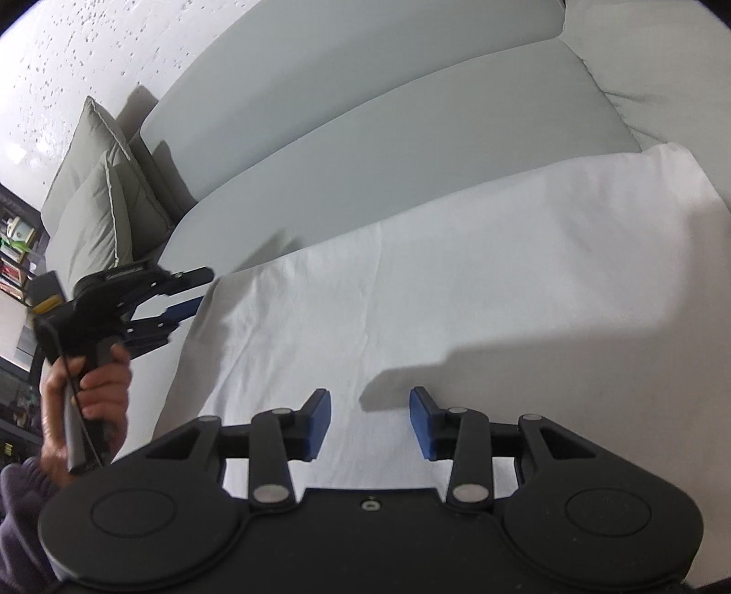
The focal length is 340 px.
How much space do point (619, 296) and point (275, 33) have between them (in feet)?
1.892

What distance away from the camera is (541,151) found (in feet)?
0.697

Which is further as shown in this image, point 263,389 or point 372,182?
point 372,182

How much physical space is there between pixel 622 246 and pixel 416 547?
0.180 m

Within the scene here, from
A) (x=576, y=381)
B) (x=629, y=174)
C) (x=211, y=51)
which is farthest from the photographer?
(x=211, y=51)

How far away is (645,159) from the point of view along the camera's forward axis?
0.519 feet

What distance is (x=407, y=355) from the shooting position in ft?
0.610

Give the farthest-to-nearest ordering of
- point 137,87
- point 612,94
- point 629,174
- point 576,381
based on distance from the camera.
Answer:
point 137,87
point 612,94
point 629,174
point 576,381

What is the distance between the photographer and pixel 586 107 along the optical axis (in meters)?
0.209

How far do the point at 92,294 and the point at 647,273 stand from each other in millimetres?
366

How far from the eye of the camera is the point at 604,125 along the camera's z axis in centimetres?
19.2

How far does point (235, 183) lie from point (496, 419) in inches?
22.55

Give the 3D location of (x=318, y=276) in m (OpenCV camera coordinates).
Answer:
(-0.042, -0.031, 0.265)

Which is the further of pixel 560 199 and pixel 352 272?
pixel 352 272

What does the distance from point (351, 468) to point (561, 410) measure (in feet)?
0.359

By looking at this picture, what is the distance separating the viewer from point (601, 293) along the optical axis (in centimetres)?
14.1

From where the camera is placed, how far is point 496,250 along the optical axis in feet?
0.624

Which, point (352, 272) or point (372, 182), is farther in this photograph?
point (372, 182)

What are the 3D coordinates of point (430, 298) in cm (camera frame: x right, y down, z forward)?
(3.4, -1.0, 19.8)

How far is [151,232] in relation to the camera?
2.255ft

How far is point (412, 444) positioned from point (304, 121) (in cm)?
51.8

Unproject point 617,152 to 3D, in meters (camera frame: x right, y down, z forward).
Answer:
(0.175, -0.117, 0.175)

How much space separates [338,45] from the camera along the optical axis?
0.382 metres
